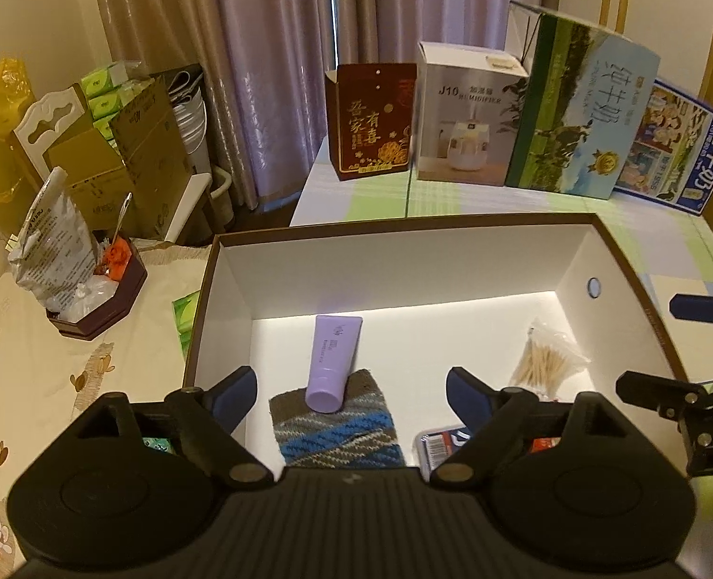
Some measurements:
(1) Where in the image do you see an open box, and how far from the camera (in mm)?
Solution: (x=645, y=316), 212mm
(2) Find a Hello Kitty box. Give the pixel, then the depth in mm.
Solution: I'd need a view that shows the Hello Kitty box, and this one doesn't.
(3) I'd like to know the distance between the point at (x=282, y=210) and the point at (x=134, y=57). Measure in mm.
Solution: about 1074mm
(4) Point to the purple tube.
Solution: (x=332, y=360)
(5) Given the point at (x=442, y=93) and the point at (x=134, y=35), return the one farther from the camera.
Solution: the point at (x=134, y=35)
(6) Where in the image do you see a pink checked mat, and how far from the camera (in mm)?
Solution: I'd need a view that shows the pink checked mat, and this one doesn't.
